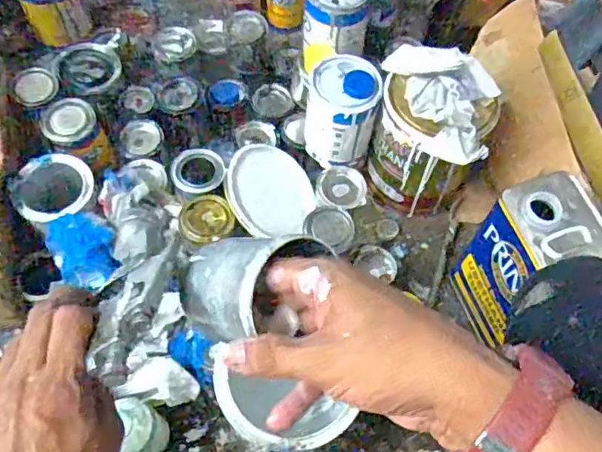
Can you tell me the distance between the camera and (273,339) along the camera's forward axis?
0.321 meters

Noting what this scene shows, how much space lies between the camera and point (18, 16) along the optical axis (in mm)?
961

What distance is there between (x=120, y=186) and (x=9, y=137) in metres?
0.178

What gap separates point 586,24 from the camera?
961 mm

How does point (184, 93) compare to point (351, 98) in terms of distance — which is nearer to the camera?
point (351, 98)

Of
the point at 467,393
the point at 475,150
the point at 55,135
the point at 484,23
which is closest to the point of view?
the point at 467,393

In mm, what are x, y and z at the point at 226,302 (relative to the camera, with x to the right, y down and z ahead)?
(-45, 47, 352)

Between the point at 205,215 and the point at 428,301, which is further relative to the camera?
the point at 428,301

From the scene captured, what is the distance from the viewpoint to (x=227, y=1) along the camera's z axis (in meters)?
1.036

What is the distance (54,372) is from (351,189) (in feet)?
1.876

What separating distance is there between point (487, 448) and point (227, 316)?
0.549 feet

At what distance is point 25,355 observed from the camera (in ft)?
1.181

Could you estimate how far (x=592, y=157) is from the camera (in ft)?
2.450

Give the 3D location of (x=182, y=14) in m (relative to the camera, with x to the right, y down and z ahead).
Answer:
(-0.224, -0.400, 1.100)

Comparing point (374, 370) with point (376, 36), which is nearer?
point (374, 370)

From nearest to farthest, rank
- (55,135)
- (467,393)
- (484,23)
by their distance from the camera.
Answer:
1. (467,393)
2. (55,135)
3. (484,23)

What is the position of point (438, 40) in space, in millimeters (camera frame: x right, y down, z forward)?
(240, -323, 986)

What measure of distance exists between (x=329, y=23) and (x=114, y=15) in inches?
16.80

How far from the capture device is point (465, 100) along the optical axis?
2.455 feet

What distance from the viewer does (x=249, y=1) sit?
1041 millimetres

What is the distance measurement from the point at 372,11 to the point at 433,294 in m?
0.457

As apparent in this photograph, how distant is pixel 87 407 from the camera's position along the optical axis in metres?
0.359
